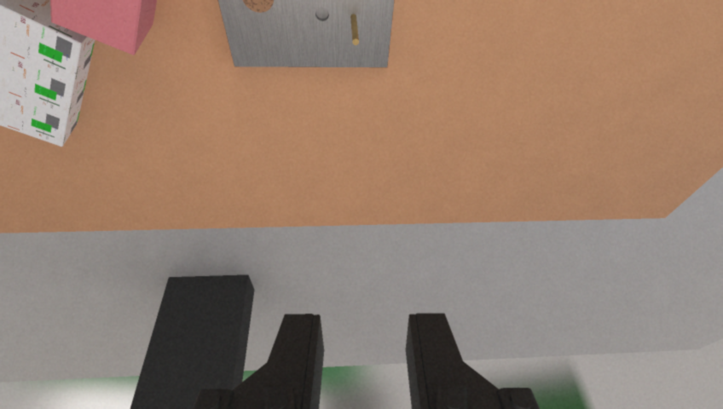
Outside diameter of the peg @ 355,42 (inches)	0.2
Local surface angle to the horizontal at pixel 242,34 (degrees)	0
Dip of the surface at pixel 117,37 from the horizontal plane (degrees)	0
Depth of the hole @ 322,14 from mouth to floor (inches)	0.2
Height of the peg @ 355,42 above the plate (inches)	1.9
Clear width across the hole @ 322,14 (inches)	0.5
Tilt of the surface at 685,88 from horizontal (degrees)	0
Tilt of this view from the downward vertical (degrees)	52
